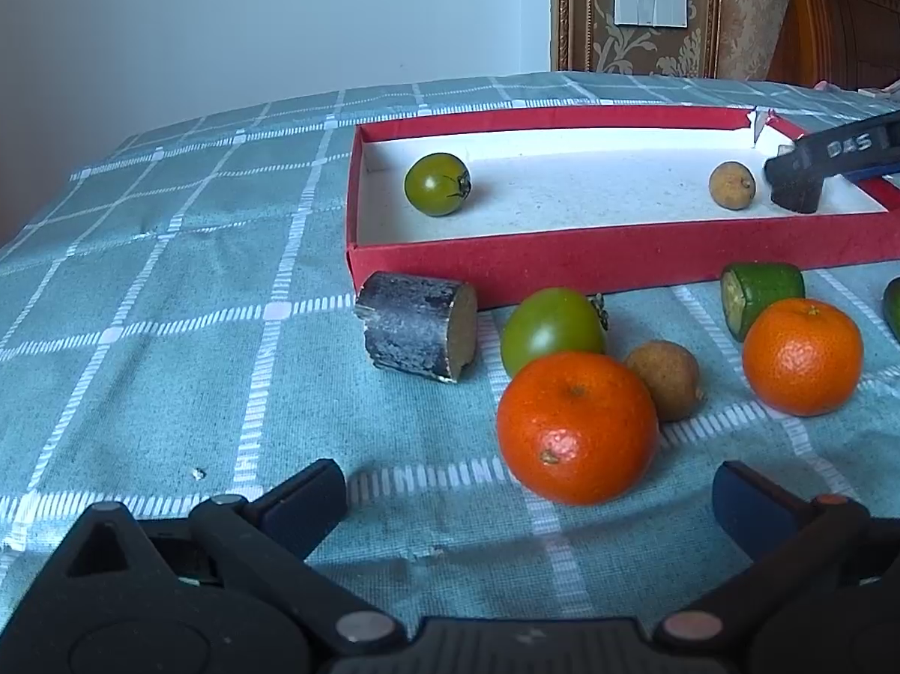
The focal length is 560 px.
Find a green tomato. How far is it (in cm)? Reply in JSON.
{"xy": [552, 320], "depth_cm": 17.3}
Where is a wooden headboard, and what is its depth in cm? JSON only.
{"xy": [856, 23], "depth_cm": 111.2}
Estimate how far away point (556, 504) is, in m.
0.152
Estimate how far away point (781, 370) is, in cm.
16.8
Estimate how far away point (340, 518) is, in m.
0.134
